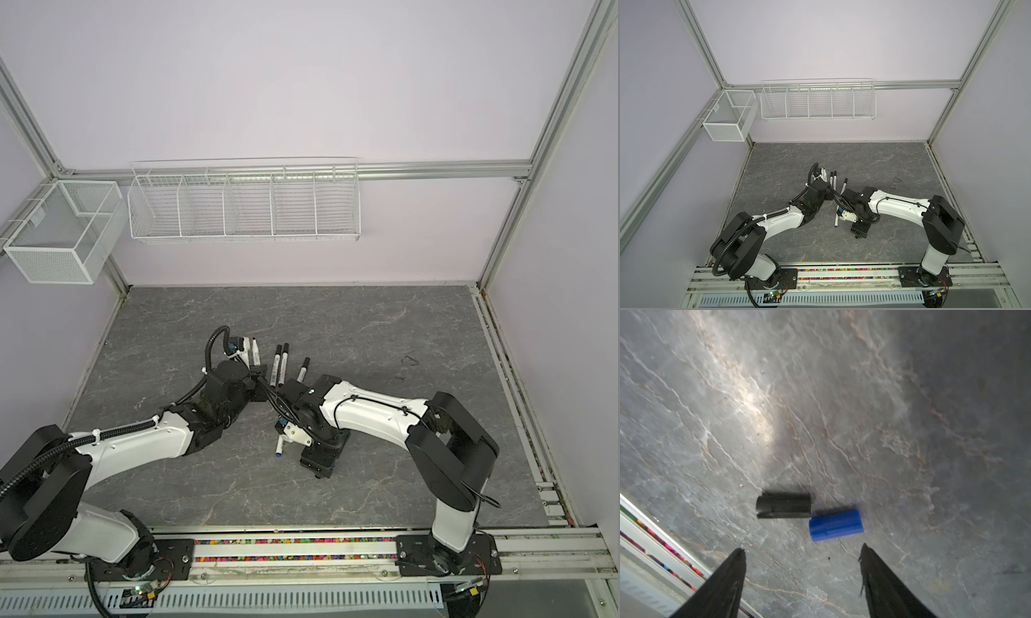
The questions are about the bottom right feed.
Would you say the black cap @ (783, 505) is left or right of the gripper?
Left
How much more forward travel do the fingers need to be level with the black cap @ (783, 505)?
2.5 cm
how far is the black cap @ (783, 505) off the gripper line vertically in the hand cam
Up by 1.3 cm
